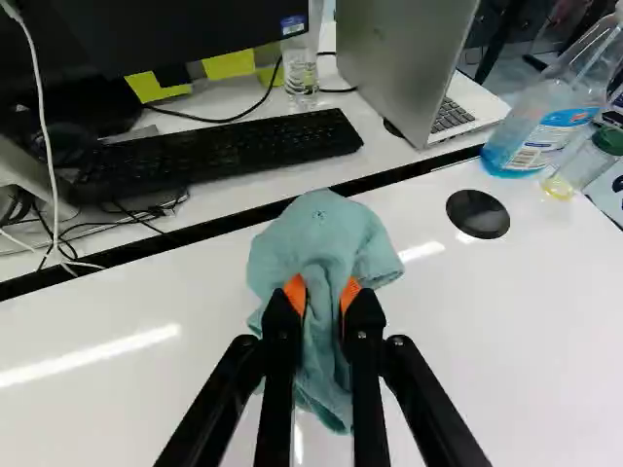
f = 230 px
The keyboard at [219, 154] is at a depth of 35.7 centimeters.
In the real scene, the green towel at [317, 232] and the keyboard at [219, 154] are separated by 29.5 centimeters, point to point.
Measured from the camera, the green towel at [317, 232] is 14.0 centimeters away.
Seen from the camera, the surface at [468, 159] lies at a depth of 41.7 centimeters.
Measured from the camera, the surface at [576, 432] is 21.2 centimeters away.
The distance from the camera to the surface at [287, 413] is 9.1 centimeters.
